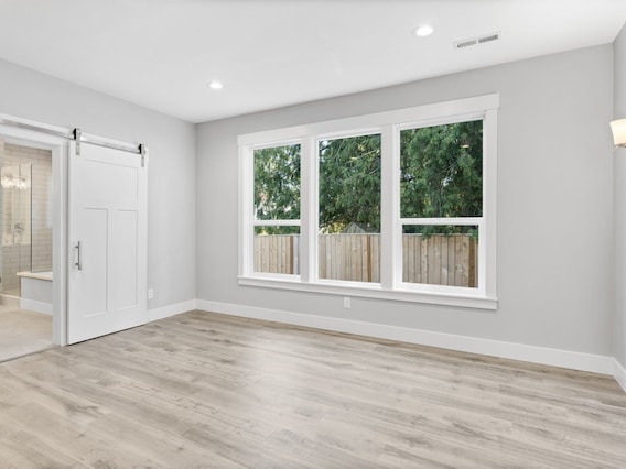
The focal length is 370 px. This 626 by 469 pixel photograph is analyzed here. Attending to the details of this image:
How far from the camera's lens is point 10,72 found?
336 centimetres

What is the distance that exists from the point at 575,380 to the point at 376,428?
190 centimetres

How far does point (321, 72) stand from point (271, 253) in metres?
2.44

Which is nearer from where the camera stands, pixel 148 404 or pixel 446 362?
pixel 148 404

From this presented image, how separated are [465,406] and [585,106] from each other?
107 inches

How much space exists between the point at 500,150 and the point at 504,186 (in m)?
0.35

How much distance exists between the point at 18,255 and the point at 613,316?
8119 millimetres

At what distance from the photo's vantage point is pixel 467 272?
3888 mm

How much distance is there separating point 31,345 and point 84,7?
10.9ft

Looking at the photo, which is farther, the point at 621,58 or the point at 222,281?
the point at 222,281

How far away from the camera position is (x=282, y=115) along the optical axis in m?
4.78

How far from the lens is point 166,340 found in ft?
13.1

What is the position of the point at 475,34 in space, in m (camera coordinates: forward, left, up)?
(3.02, -1.29, 1.60)

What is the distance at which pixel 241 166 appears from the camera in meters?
5.11

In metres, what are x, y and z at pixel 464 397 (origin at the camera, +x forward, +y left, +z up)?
(2.72, -1.09, -1.18)

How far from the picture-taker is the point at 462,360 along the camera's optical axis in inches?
137

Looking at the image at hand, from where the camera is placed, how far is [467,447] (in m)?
2.10

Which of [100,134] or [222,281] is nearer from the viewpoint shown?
[100,134]

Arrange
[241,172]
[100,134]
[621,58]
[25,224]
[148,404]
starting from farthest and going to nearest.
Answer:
1. [25,224]
2. [241,172]
3. [100,134]
4. [621,58]
5. [148,404]

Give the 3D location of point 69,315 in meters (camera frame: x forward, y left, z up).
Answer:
(3.80, 2.56, -0.85)

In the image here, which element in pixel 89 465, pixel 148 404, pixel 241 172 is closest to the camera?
pixel 89 465

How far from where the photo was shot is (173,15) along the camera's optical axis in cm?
267

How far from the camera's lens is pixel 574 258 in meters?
3.32
